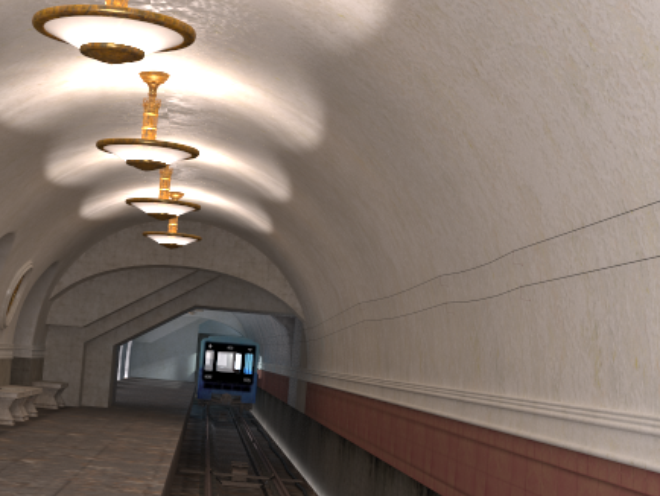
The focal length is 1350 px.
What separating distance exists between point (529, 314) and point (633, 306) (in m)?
2.11

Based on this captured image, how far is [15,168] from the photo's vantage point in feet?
51.8

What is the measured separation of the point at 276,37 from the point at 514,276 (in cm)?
278

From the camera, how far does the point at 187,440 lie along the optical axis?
36.6 m

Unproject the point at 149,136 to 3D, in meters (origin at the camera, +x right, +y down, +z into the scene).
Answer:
(-1.74, -1.08, 12.92)

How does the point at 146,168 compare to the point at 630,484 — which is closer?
the point at 630,484

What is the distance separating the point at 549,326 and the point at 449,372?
139 inches

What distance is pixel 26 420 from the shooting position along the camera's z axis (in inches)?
862

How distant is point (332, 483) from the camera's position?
22.3 m

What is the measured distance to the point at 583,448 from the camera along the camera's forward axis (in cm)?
764

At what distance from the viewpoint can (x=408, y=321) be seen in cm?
1412

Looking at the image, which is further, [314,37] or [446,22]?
[314,37]

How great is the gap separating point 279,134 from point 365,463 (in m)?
5.65

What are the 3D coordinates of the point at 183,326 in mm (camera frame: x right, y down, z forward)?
(-7008, 3745, 64135)

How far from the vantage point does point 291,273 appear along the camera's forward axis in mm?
25579

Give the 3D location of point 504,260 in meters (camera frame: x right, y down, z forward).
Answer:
(1.17, 0.09, 9.40)

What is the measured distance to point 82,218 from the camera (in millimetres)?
22779

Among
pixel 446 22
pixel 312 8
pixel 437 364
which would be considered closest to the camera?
pixel 446 22

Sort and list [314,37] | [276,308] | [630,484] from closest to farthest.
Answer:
[630,484]
[314,37]
[276,308]

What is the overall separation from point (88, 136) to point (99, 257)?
36.9ft

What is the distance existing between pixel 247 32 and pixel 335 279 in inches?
362

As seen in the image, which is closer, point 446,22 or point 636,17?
point 636,17

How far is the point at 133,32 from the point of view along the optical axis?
7.90 metres
